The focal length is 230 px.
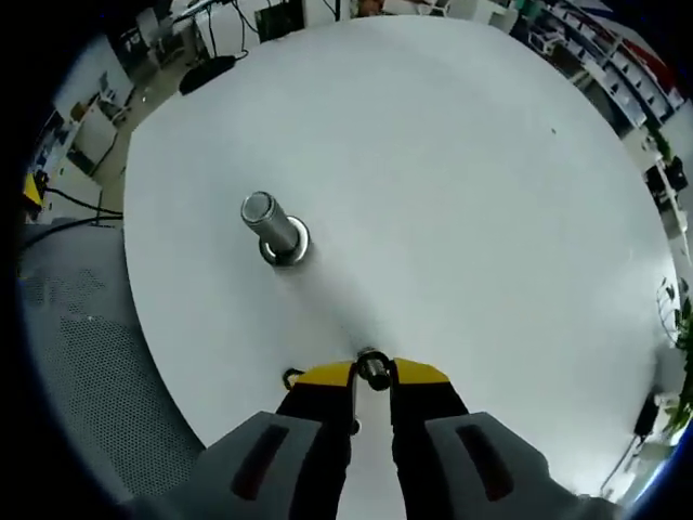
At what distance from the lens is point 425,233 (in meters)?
0.171

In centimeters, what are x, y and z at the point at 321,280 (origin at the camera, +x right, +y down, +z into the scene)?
(-2.8, 1.4, 16.0)

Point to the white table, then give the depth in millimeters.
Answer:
(455, 195), 180 millimeters

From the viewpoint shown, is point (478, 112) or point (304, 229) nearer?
point (304, 229)

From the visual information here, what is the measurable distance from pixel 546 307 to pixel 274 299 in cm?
23.4

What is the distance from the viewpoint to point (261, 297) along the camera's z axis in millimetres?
155

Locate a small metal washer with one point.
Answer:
(373,369)

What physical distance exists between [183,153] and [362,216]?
0.234 metres

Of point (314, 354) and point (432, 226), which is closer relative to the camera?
point (314, 354)

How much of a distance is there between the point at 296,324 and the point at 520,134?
0.333 metres

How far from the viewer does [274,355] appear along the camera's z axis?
14.5 centimetres

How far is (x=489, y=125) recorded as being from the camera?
210mm

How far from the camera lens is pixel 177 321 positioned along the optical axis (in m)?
0.146

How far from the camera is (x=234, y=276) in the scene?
0.158 meters

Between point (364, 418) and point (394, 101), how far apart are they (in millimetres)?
302

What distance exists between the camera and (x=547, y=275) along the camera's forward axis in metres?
0.165

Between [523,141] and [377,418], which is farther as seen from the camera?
[523,141]

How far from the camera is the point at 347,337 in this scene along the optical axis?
0.493 ft

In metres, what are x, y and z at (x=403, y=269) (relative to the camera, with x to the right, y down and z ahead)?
(0.031, 0.006, 0.163)

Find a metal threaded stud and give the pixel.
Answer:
(267, 225)
